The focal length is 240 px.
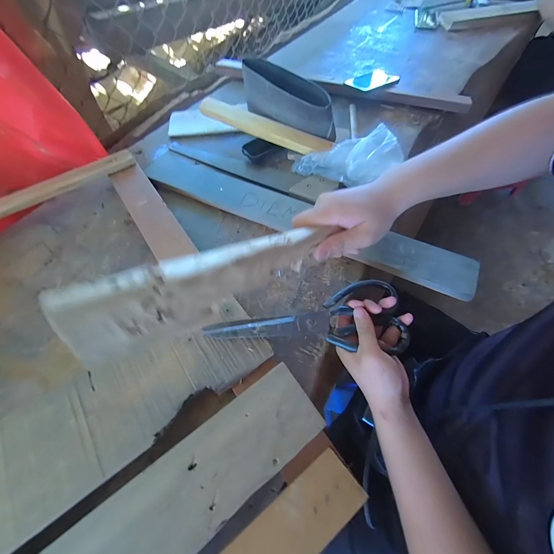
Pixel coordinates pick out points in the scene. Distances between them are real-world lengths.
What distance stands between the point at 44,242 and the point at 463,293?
2.434 feet

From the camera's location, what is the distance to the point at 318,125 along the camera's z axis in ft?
1.663

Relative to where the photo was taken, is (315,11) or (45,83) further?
(315,11)

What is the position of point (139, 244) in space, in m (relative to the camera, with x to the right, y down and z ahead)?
(-0.255, -0.061, 0.452)

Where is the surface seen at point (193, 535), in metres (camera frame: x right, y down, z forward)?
(-0.080, 0.248, 0.234)

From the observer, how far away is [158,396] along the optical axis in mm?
296

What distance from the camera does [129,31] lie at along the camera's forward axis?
1.263 m

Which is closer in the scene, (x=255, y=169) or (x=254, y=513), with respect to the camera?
(x=254, y=513)

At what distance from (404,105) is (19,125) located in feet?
2.961

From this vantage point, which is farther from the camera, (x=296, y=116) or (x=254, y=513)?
(x=296, y=116)

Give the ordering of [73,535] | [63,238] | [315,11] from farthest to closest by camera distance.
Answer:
1. [315,11]
2. [63,238]
3. [73,535]

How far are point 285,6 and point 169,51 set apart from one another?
1405mm

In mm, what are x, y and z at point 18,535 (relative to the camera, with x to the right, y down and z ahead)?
(-253, 253, 239)

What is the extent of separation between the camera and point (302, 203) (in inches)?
18.46

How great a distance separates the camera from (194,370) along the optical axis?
310 millimetres

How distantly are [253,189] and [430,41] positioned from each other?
3.017 ft

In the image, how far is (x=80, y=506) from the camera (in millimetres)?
246

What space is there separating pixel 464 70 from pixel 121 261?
1.076 metres

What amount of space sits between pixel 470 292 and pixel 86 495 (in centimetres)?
54.6

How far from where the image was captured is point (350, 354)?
315 millimetres

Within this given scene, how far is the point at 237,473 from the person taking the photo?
260 millimetres

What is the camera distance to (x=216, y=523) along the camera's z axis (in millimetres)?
239

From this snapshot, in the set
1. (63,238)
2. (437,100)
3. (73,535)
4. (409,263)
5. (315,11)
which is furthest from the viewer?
(315,11)
